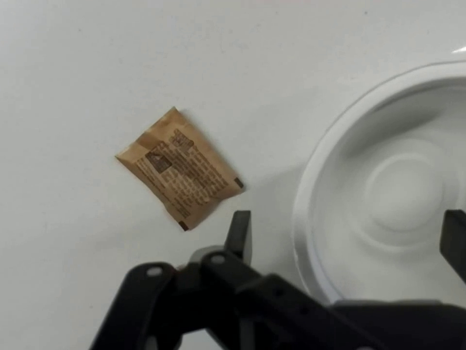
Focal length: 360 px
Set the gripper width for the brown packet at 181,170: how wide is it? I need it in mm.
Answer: 61 millimetres
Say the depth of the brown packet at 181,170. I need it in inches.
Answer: 8.3 inches
